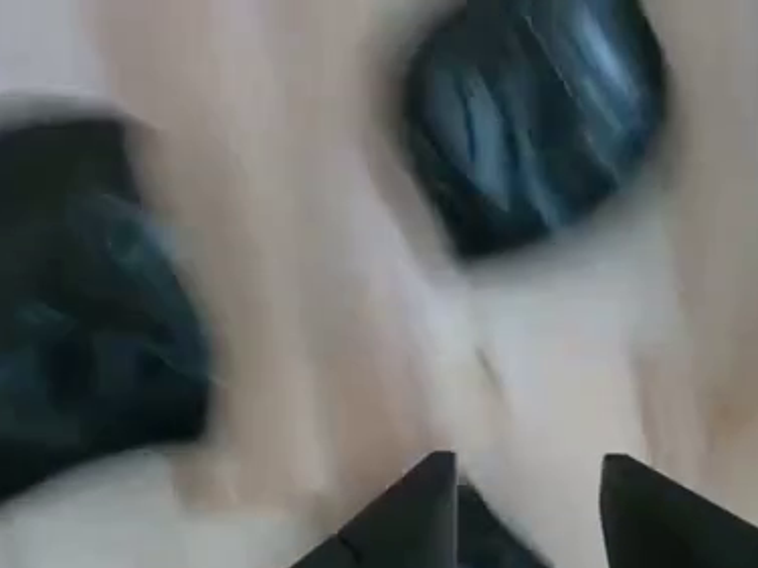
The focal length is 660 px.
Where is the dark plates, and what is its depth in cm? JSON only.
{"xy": [528, 114], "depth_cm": 18.9}
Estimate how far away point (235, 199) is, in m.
0.193
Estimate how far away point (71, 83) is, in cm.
18.0
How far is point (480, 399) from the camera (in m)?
0.218
